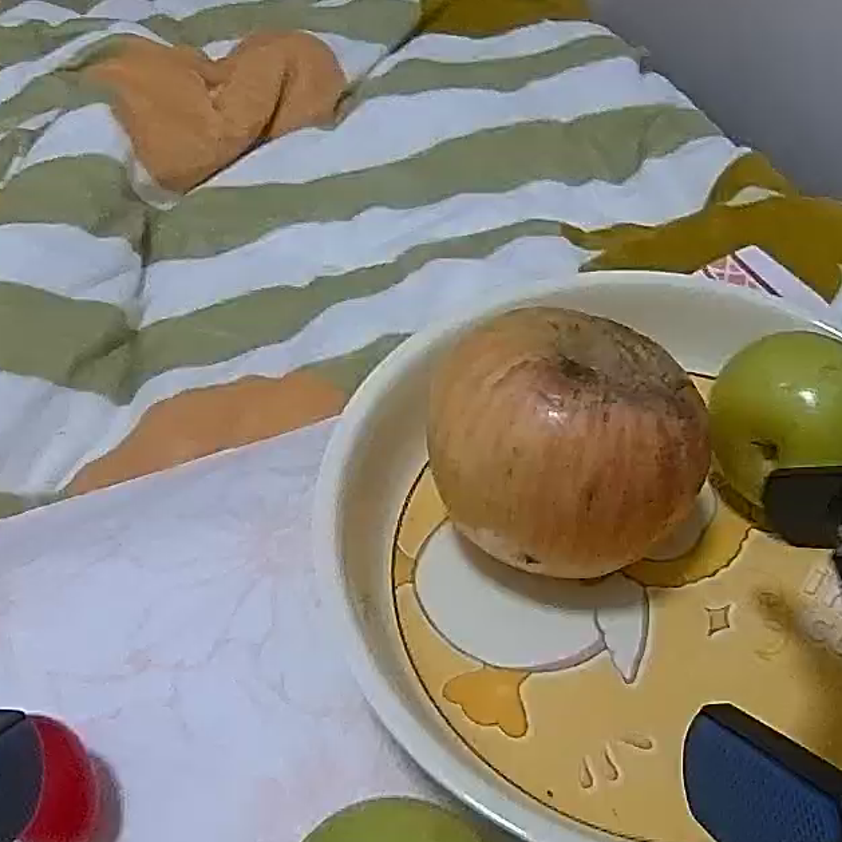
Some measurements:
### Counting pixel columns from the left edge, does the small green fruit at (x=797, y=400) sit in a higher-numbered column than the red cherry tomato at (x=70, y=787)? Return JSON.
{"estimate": "yes"}

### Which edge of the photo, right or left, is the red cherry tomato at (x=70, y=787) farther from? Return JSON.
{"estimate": "right"}

